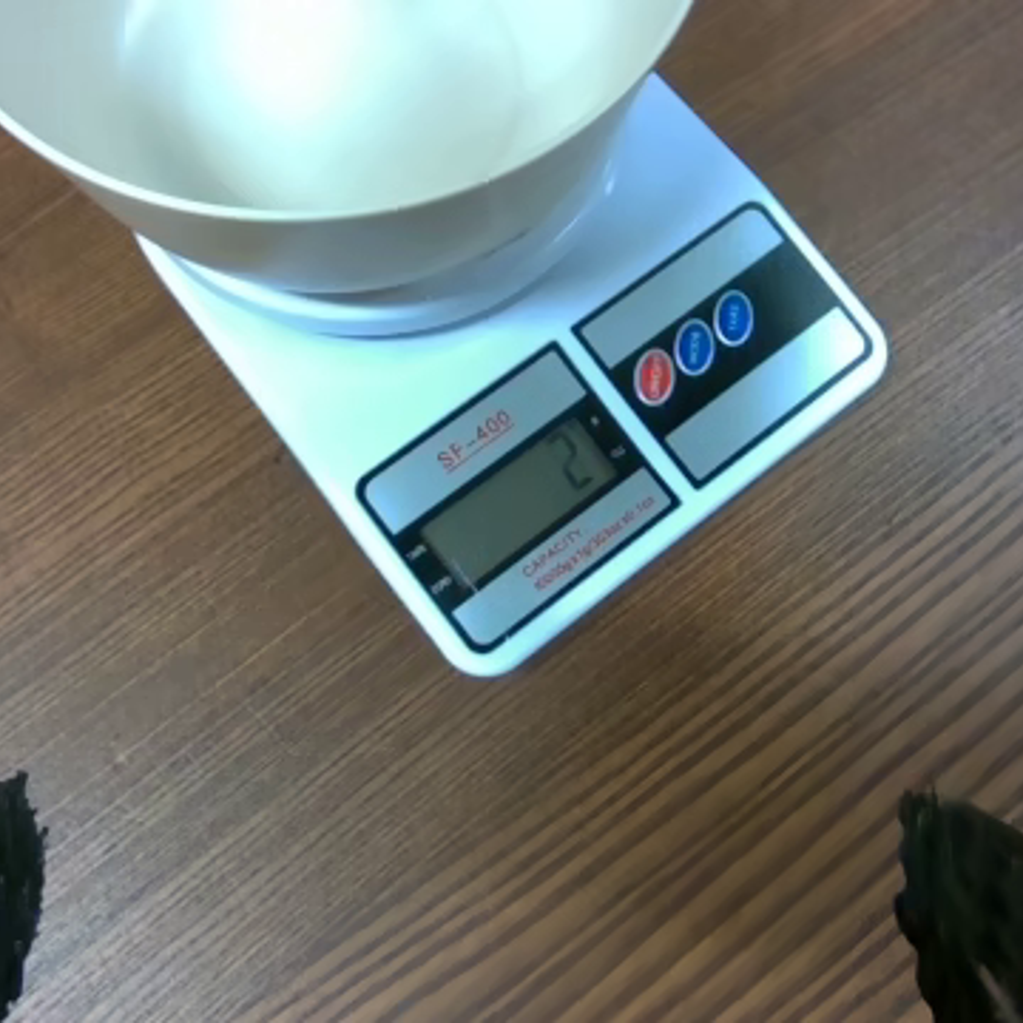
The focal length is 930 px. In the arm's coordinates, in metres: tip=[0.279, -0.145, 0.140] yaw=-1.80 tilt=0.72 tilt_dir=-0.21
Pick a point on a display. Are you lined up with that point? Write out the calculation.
Display: at (532, 512)
Spot straight below the gripper: (494, 793)
Gap right in the image ≈ 0.009 m
Gap up in the image ≈ 0.071 m
Image right, in the arm's axes = (cos(yaw), sin(yaw)) = (cos(-1.80), sin(-1.80)) = (-0.227, -0.974)
Image up, in the arm's axes = (-sin(yaw), cos(yaw)) = (0.974, -0.227)
Move = gap right × image right + gap up × image up = 0.009 × (-0.227, -0.974) + 0.071 × (0.974, -0.227) = (0.067, -0.025) m
Target = tip + move = (0.279, -0.145) + (0.067, -0.025) = (0.346, -0.170) m
Length of the move = √(0.067² + (-0.025)²) = 0.072 m
Lined up (within 0.02 m)? 0.072 ≥ 0.02, so no
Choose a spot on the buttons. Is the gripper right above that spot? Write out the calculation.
Buttons: at (694, 339)
Spot straight below the gripper: (494, 793)
Gap right in the image ≈ 0.054 m
Gap up in the image ≈ 0.120 m
Image right, in the arm's axes = (cos(yaw), sin(yaw)) = (cos(-1.80), sin(-1.80)) = (-0.227, -0.974)
Image up, in the arm's axes = (-sin(yaw), cos(yaw)) = (0.974, -0.227)
Move = gap right × image right + gap up × image up = 0.054 × (-0.227, -0.974) + 0.120 × (0.974, -0.227) = (0.105, -0.080) m
Target = tip + move = (0.279, -0.145) + (0.105, -0.080) = (0.384, -0.225) m
Length of the move = √(0.105² + (-0.080)²) = 0.132 m
Lined up (within 0.02 m)? 0.132 ≥ 0.02, so no
